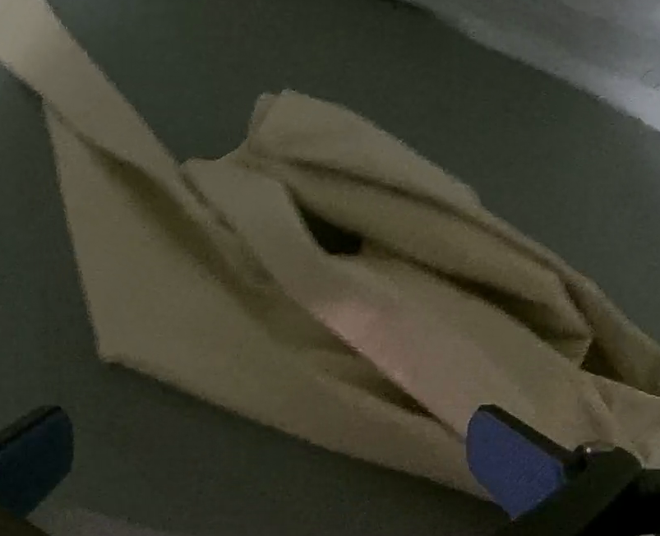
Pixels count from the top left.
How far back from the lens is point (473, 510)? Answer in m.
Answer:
0.33
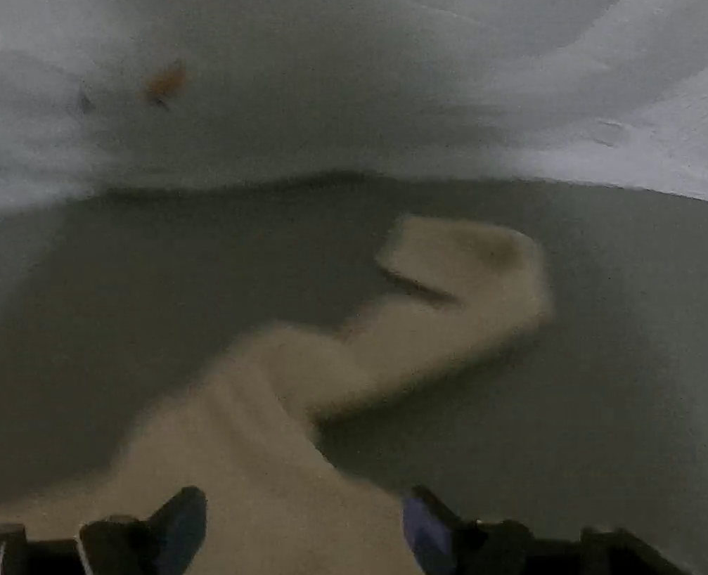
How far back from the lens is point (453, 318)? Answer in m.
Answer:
0.37
